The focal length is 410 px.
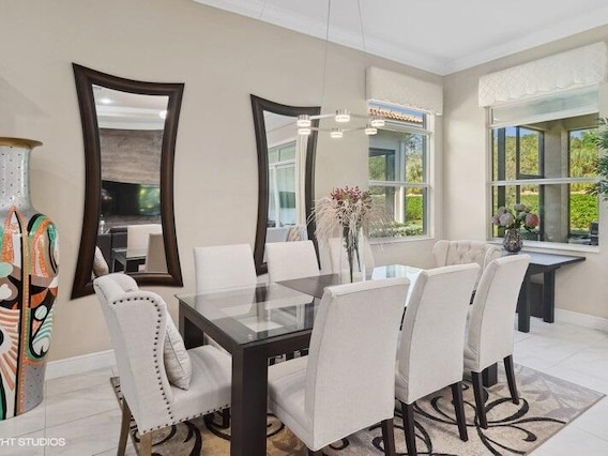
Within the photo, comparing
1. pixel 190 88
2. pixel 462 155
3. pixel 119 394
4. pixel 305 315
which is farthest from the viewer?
pixel 462 155

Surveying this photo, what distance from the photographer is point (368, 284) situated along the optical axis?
164 cm

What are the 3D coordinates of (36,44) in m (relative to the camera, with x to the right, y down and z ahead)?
(-1.92, -1.32, 3.00)

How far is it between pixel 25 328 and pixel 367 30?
4147 mm

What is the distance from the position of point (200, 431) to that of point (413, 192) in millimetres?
4117

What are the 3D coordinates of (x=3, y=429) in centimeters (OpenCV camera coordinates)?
(-175, 117, 243)

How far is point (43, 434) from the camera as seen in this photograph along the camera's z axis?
7.82 ft

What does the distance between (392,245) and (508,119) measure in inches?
82.7

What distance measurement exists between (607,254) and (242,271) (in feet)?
12.1

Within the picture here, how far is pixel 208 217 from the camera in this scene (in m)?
3.78

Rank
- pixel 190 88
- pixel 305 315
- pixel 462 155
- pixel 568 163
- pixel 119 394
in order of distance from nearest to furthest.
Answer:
1. pixel 305 315
2. pixel 119 394
3. pixel 190 88
4. pixel 568 163
5. pixel 462 155

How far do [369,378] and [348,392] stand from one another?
0.12 m

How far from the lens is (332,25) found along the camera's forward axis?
433 cm

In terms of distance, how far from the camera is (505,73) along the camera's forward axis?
4.75 metres

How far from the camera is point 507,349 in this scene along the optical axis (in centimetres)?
261

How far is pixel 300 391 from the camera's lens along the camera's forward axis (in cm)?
187

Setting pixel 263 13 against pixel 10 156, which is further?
pixel 263 13

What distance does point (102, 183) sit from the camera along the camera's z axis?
3.26 metres

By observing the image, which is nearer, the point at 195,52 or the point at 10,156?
the point at 10,156

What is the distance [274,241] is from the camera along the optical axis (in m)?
4.19

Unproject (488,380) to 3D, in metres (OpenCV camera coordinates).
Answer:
(1.33, 1.10, 2.91)

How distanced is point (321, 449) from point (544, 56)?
474 cm

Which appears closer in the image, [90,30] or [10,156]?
[10,156]
